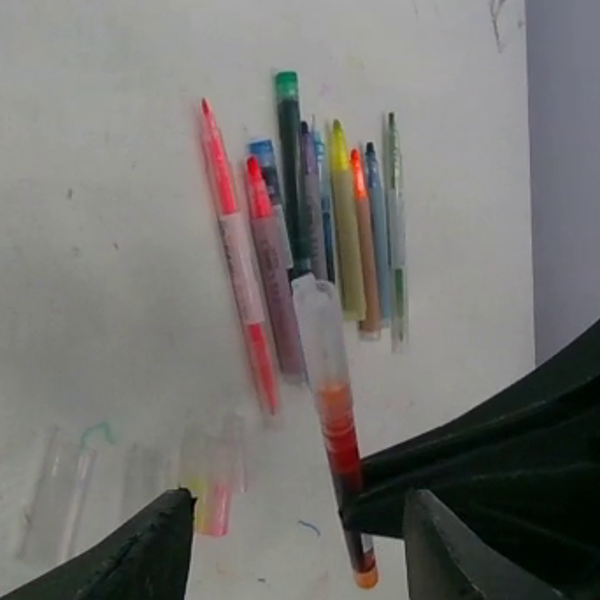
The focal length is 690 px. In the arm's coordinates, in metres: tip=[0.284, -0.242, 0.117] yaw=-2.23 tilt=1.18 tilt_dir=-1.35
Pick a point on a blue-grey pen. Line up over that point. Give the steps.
Blue-grey pen: pixel (376, 193)
Spot straight below the gripper: (1, 452)
Offset right in the image ≈ 0.223 m
Offset up in the image ≈ 0.121 m
Image right, in the arm's axes = (cos(yaw), sin(yaw)) = (cos(-2.23), sin(-2.23)) = (-0.612, -0.790)
Image up, in the arm's axes = (-sin(yaw), cos(yaw)) = (0.790, -0.612)
Move = offset right × image right + offset up × image up = 0.223 × (-0.612, -0.790) + 0.121 × (0.790, -0.612) = (-0.041, -0.250) m
New position = tip + move = (0.284, -0.242) + (-0.041, -0.250) = (0.243, -0.492) m
Length of the move = √((-0.041)² + (-0.250)²) = 0.253 m
Lined up to begin with (within 0.02 m)? 0.253 ≥ 0.02, so no
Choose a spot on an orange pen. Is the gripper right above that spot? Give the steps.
Orange pen: pixel (372, 320)
Spot straight below the gripper: (1, 452)
Offset right in the image ≈ 0.222 m
Offset up in the image ≈ 0.049 m
Image right, in the arm's axes = (cos(yaw), sin(yaw)) = (cos(-2.23), sin(-2.23)) = (-0.612, -0.790)
Image up, in the arm's axes = (-sin(yaw), cos(yaw)) = (0.790, -0.612)
Move = offset right × image right + offset up × image up = 0.222 × (-0.612, -0.790) + 0.049 × (0.790, -0.612) = (-0.097, -0.205) m
New position = tip + move = (0.284, -0.242) + (-0.097, -0.205) = (0.187, -0.447) m
Length of the move = √((-0.097)² + (-0.205)²) = 0.227 m
Lined up (within 0.02 m)? 0.227 ≥ 0.02, so no
